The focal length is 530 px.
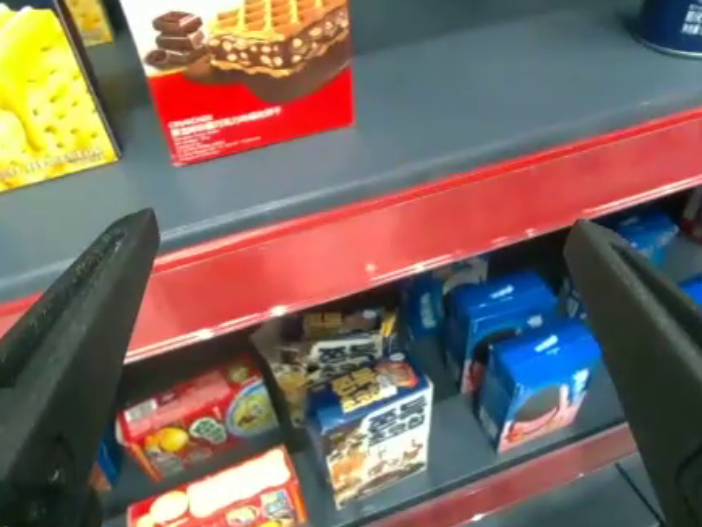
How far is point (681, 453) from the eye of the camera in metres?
0.087

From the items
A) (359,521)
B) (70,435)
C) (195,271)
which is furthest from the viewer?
(359,521)

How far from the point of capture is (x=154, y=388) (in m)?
0.568

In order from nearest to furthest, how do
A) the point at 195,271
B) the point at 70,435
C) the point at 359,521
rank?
1. the point at 70,435
2. the point at 195,271
3. the point at 359,521

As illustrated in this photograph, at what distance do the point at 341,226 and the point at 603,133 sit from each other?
0.487ft

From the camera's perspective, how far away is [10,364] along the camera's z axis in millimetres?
78

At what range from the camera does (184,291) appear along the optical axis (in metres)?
0.231

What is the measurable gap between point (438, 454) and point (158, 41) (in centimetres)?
51.1

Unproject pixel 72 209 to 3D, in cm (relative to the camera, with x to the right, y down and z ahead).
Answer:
(-13.6, -2.6, 25.3)

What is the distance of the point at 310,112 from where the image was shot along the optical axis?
275 millimetres

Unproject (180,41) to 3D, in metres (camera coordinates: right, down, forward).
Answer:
(-0.074, -0.097, 0.227)

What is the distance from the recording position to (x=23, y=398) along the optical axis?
0.236ft

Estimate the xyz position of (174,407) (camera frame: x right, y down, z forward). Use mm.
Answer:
(-188, 153, 556)

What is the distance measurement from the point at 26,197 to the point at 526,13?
1.149ft

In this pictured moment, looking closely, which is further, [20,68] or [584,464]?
[584,464]

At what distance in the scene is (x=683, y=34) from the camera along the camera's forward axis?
32.3 cm

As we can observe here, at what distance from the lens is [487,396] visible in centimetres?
57.8

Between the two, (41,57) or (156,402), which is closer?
(41,57)

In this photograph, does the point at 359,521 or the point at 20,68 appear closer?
the point at 20,68

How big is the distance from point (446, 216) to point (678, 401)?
0.177m

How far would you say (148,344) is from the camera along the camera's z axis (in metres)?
0.237

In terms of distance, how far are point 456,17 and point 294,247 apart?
9.91 inches

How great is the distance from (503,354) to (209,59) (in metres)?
0.414
